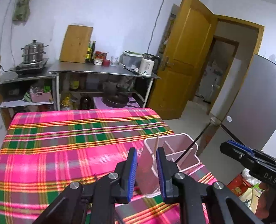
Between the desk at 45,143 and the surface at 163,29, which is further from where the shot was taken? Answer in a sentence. Of the surface at 163,29 and the desk at 45,143, the one with the larger depth is the surface at 163,29.
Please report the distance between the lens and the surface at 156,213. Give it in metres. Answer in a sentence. From the lens, the surface at 156,213 is about 0.252 metres away.
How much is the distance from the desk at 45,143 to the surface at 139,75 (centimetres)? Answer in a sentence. From the desk at 45,143 to the surface at 139,75 it is 113.7 centimetres.
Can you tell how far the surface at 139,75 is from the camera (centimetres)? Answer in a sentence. Relative to the camera, the surface at 139,75 sits at a depth of 131.5 centimetres.
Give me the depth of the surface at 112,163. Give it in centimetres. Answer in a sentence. The z-distance from the camera to the surface at 112,163 is 37.0 centimetres.
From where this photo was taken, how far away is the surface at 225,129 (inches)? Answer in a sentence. In this image, the depth of the surface at 225,129 is roughly 39.5 inches.
